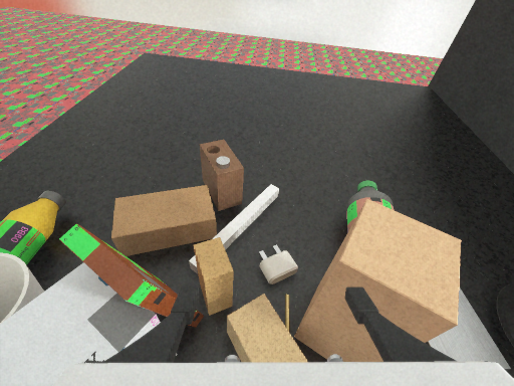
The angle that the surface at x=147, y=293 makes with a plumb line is 0°.
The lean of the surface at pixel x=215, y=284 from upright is 0°.
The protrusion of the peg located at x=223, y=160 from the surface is 0.008 m.
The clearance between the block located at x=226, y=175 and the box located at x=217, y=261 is 0.112 m.
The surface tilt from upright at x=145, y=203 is 90°.
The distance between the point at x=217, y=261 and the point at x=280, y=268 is 0.106 m.
